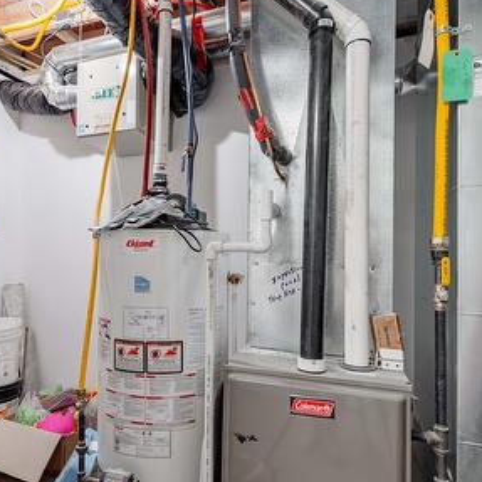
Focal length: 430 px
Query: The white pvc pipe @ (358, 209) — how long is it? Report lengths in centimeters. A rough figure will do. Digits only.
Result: 93
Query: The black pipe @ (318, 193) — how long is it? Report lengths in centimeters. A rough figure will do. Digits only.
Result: 100
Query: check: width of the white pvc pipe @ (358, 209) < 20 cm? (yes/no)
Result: Yes
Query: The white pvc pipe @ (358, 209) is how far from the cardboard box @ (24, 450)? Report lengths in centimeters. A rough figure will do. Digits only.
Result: 169
